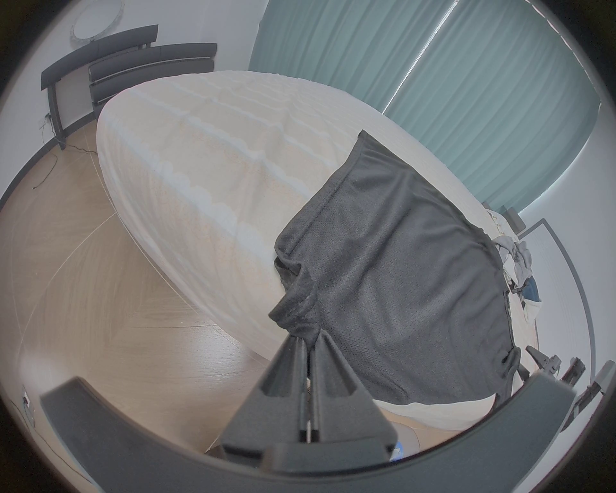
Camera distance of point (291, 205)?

The camera is 0.143 m from point (291, 205).

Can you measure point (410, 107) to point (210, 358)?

About 1.988 m.

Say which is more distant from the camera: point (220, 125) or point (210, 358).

That would be point (210, 358).

